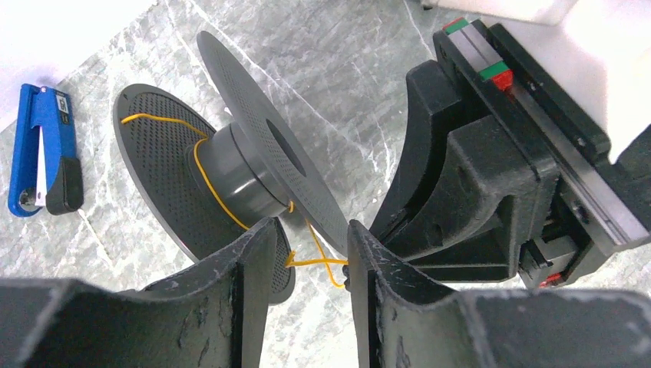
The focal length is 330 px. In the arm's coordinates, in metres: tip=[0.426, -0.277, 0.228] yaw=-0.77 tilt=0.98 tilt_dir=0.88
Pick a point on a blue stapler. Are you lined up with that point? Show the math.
Blue stapler: at (46, 185)
Going straight down, the gripper lands at: (323, 222)
Offset right in the picture: about -0.339 m
Offset up in the picture: about 0.034 m
Picture right, in the arm's axes = (cos(yaw), sin(yaw)) = (cos(-0.77), sin(-0.77)) = (0.718, -0.696)
Picture up, in the arm's axes = (-sin(yaw), cos(yaw)) = (0.696, 0.718)
Move = offset right * picture right + offset up * picture up = -0.339 * (0.718, -0.696) + 0.034 * (0.696, 0.718) = (-0.220, 0.260) m
Goal = tip + move = (0.426, -0.277) + (-0.220, 0.260) = (0.206, -0.017) m
Distance to move = sqrt((-0.220)^2 + 0.260^2) = 0.341 m
Lined up (within 0.02 m)? 0.341 >= 0.02, so no
